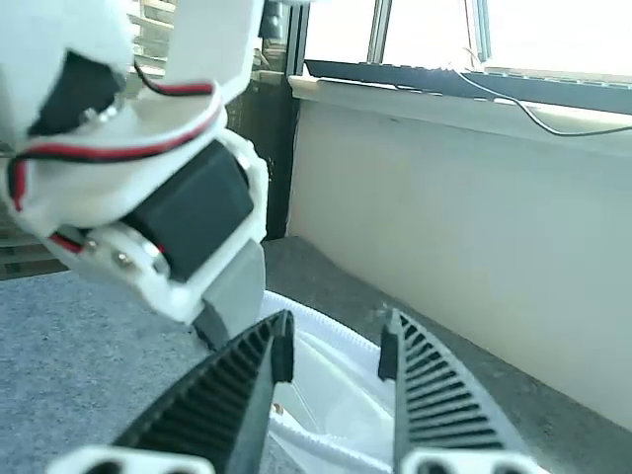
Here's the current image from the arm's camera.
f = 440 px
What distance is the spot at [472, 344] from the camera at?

51.5 centimeters

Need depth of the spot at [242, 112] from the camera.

67.3 centimeters

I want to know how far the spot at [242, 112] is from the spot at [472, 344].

45.8 centimeters

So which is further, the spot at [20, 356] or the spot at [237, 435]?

The spot at [20, 356]

